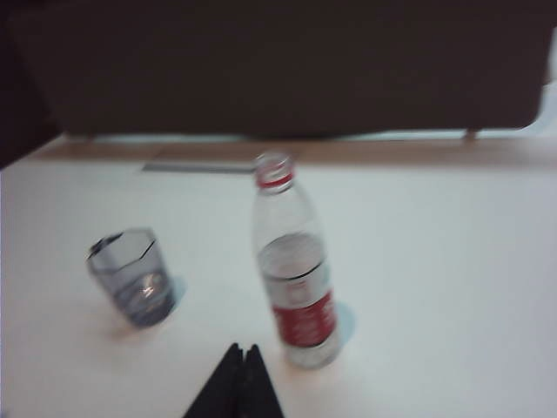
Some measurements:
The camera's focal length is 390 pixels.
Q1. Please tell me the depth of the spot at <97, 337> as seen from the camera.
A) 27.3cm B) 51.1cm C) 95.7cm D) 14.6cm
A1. B

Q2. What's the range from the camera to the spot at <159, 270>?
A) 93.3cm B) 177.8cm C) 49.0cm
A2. C

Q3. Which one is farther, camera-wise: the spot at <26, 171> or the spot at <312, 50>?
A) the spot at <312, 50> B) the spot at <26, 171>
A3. B

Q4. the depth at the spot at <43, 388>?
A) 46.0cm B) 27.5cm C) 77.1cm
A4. A

